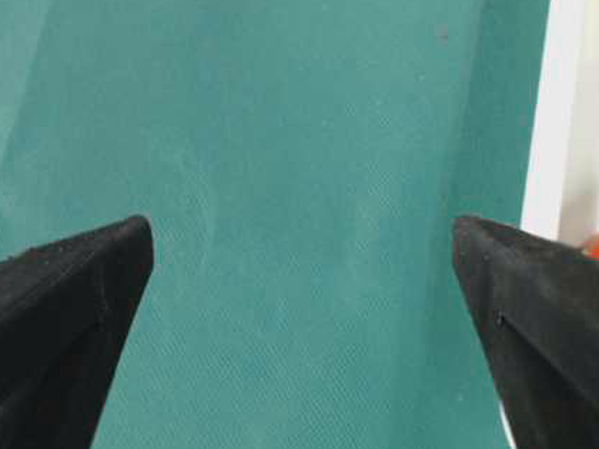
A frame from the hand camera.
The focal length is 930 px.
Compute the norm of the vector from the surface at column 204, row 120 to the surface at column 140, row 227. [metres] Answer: 0.151 metres
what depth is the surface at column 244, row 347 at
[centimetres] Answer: 28.1 centimetres
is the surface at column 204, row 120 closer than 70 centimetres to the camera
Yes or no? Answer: yes
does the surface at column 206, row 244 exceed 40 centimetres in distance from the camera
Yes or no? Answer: no
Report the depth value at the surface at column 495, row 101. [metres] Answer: 0.318 metres
